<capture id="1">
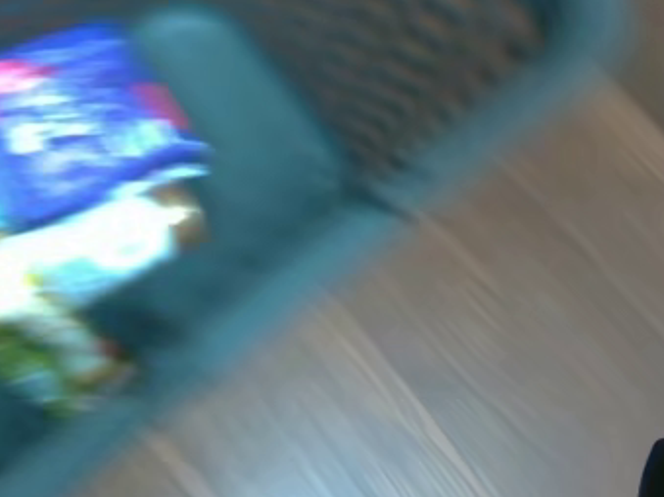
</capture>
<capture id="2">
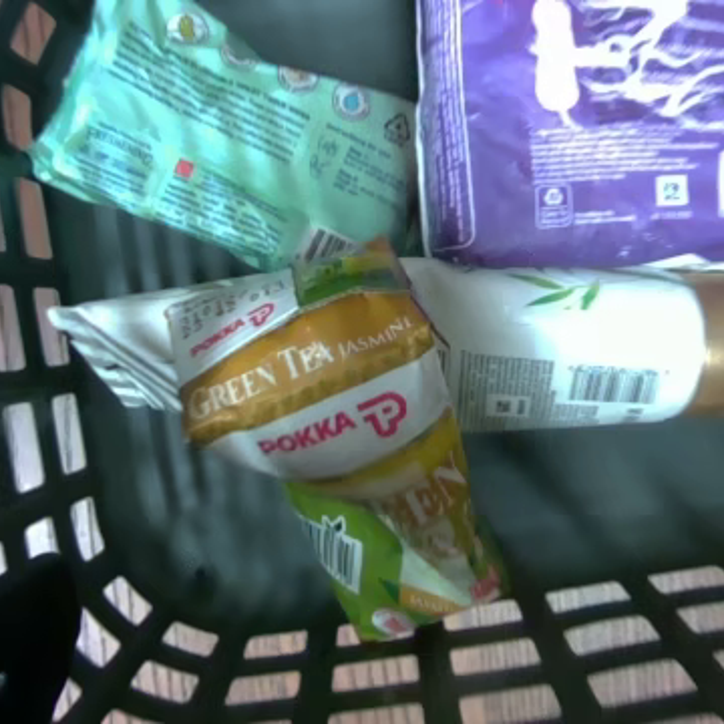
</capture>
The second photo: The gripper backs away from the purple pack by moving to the left.
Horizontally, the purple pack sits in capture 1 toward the left.
